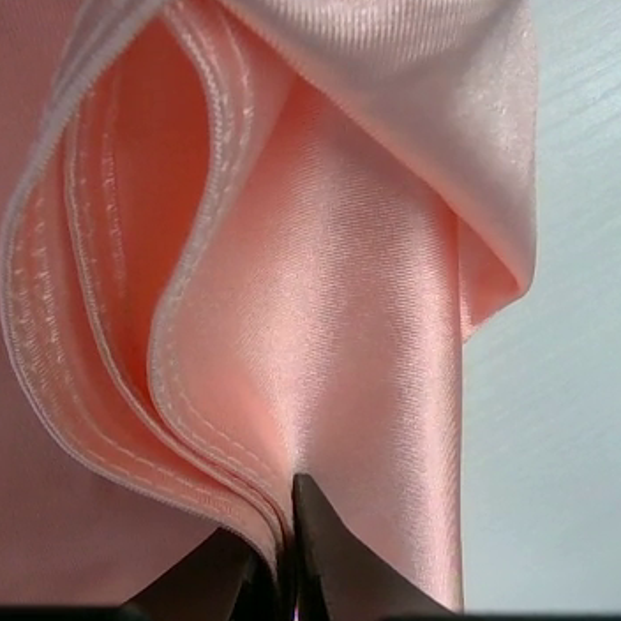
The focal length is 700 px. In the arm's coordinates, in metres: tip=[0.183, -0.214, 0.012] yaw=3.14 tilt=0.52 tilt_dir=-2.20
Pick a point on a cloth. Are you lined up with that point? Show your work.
Cloth: pixel (261, 214)
Spot straight below the gripper: (274, 484)
Offset right in the image: about -0.002 m
Offset up in the image: about 0.057 m
Image right, in the arm's axes = (cos(yaw), sin(yaw)) = (cos(3.14), sin(3.14)) = (-1.000, 0.002)
Image up, in the arm's axes = (-sin(yaw), cos(yaw)) = (-0.002, -1.000)
Move = offset right * image right + offset up * image up = -0.002 * (-1.000, 0.002) + 0.057 * (-0.002, -1.000) = (0.002, -0.057) m
New position = tip + move = (0.183, -0.214) + (0.002, -0.057) = (0.185, -0.271) m
Distance to move = sqrt(0.002^2 + (-0.057)^2) = 0.057 m
Lined up (within 0.02 m)? 0.057 >= 0.02, so no
